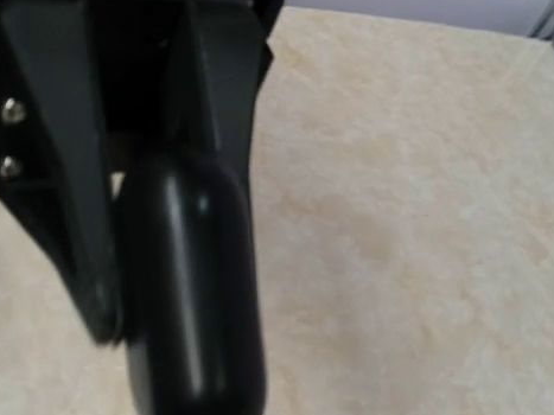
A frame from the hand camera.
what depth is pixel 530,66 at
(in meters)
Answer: 0.758 m
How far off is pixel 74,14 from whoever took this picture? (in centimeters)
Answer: 13.0 cm
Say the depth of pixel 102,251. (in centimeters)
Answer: 11.9 cm
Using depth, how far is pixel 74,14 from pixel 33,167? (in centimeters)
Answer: 4.4 cm
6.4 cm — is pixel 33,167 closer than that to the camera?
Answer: No
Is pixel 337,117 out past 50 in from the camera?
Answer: No
